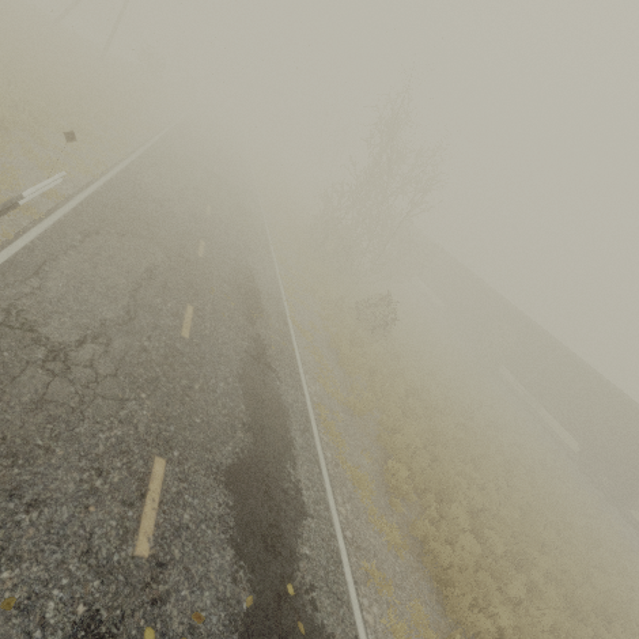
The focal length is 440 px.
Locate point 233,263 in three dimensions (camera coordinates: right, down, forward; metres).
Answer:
(-3.11, -2.07, 15.68)

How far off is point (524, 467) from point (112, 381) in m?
19.2

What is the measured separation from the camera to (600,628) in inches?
469

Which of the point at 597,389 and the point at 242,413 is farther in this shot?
the point at 597,389

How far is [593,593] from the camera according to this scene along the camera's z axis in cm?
1356

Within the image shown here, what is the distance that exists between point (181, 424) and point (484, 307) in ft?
109

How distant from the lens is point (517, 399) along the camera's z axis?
31297 mm

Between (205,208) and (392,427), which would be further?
(205,208)

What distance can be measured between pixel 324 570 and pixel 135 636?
10.8 ft

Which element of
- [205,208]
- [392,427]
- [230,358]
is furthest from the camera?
[205,208]

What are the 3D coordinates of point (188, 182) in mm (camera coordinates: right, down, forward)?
(-6217, -6524, 20499)

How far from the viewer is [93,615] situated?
4.54 m

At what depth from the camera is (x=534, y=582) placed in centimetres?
1168

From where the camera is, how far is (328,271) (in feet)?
80.4

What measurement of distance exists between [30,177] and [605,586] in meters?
21.4

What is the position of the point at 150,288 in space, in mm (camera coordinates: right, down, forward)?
(-4023, -749, 10392)

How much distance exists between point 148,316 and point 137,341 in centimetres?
109

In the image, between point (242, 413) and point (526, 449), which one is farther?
point (526, 449)

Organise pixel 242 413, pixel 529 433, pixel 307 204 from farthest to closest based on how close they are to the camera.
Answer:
pixel 307 204, pixel 529 433, pixel 242 413

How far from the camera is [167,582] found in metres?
5.29

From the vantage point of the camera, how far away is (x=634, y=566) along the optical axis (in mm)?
18657

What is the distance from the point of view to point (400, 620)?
7.68 metres
